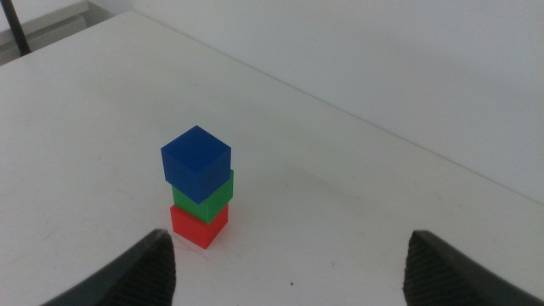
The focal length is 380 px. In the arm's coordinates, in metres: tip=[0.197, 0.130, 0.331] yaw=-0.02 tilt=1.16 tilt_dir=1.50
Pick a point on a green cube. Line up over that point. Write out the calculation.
Green cube: at (205, 211)
Where the gripper would land: below the image
Offset right in the image ~ -0.056 m
Offset up in the image ~ 0.204 m
Image right, in the arm's axes = (cos(yaw), sin(yaw)) = (cos(-0.02), sin(-0.02)) = (1.000, -0.020)
Image up, in the arm's axes = (-sin(yaw), cos(yaw)) = (0.020, 1.000)
Move = offset right * image right + offset up * image up = -0.056 * (1.000, -0.020) + 0.204 * (0.020, 1.000) = (-0.052, 0.205) m
Target = tip + move = (0.197, 0.130) + (-0.052, 0.205) = (0.145, 0.335) m
Length of the move = sqrt((-0.052)**2 + 0.205**2) = 0.211 m
Lined up before the move (within 0.02 m)? 0.211 >= 0.02, so no
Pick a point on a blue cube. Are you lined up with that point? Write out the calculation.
Blue cube: at (197, 153)
Where the gripper would land: below the image
Offset right in the image ~ -0.065 m
Offset up in the image ~ 0.221 m
Image right, in the arm's axes = (cos(yaw), sin(yaw)) = (cos(-0.02), sin(-0.02)) = (1.000, -0.020)
Image up, in the arm's axes = (-sin(yaw), cos(yaw)) = (0.020, 1.000)
Move = offset right * image right + offset up * image up = -0.065 * (1.000, -0.020) + 0.221 * (0.020, 1.000) = (-0.061, 0.222) m
Target = tip + move = (0.197, 0.130) + (-0.061, 0.222) = (0.136, 0.352) m
Length of the move = sqrt((-0.061)**2 + 0.222**2) = 0.230 m
Lined up (within 0.02 m)? 0.230 >= 0.02, so no
